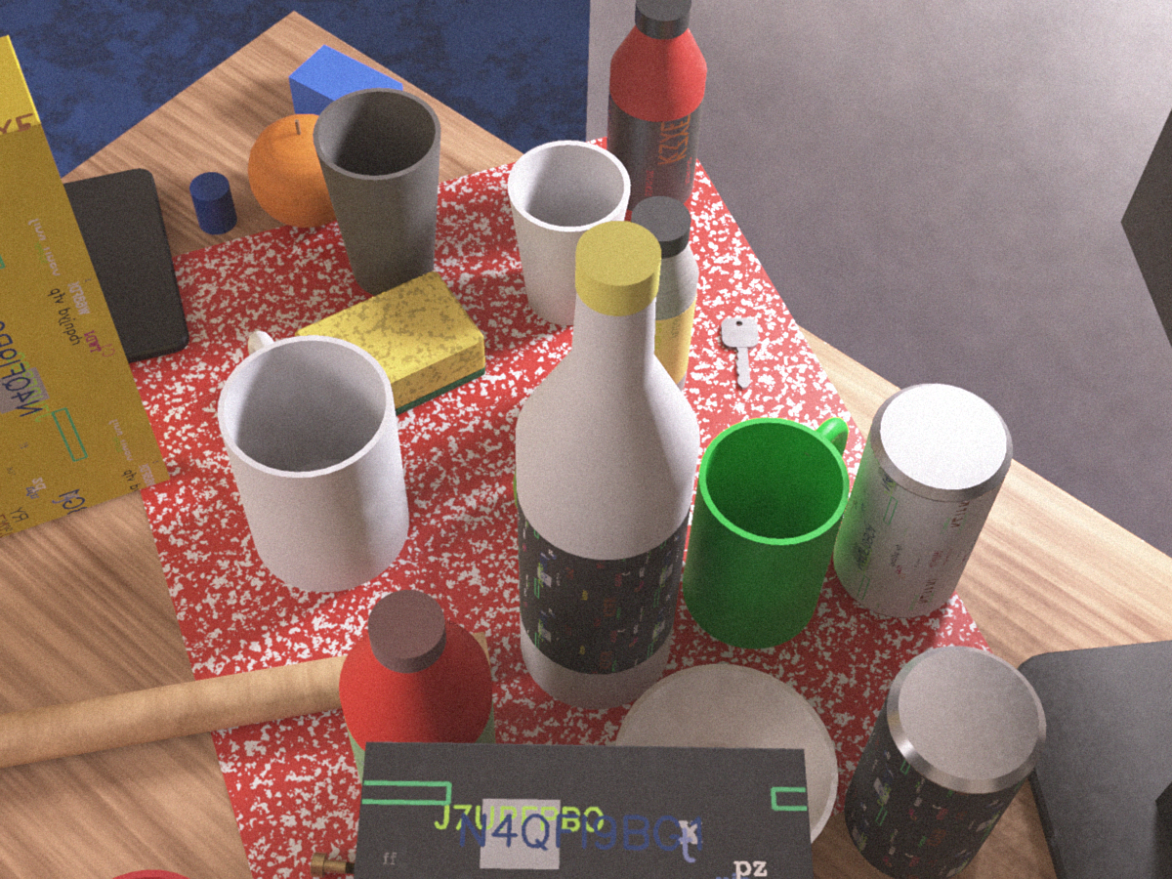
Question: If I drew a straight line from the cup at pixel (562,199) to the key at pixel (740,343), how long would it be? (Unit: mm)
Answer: 131

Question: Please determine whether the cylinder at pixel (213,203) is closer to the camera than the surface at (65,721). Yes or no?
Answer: No

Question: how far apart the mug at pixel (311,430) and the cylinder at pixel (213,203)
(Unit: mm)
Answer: 180

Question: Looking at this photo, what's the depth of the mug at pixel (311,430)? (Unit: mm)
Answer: 833

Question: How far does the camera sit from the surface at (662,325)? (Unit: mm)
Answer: 825

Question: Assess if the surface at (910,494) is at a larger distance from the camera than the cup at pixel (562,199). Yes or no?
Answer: No

